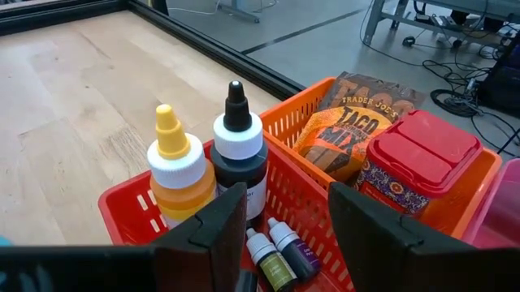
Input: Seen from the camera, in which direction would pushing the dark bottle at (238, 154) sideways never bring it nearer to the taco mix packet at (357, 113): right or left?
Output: left
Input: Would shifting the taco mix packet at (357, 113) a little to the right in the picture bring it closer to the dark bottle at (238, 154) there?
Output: no
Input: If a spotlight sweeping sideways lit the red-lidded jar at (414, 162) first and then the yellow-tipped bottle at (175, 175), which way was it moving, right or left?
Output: left
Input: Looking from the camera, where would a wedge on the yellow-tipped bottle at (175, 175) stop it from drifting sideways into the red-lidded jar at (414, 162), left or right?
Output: right
